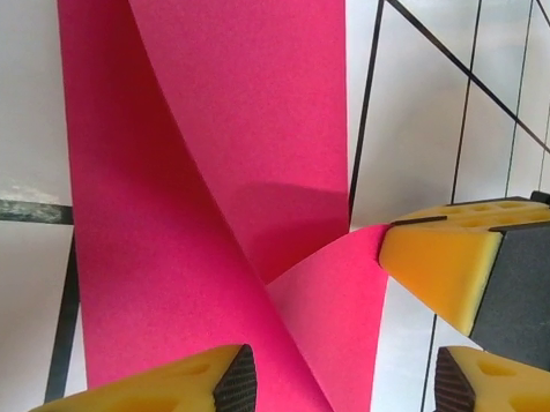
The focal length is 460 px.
How far must you still advance to be level with the paper @ (203, 55)?
A. 11 centimeters
B. 39 centimeters
C. 20 centimeters
D. 5 centimeters
Answer: D
Looking through the gripper camera, what's the vertical distance between the gripper's aim line and the paper @ (203, 55)?
A. 5 centimeters down
B. 5 centimeters up
Answer: B
Which way should the end effector shift to line up with the paper @ (203, 55), left or right?
A. right
B. left
Answer: B
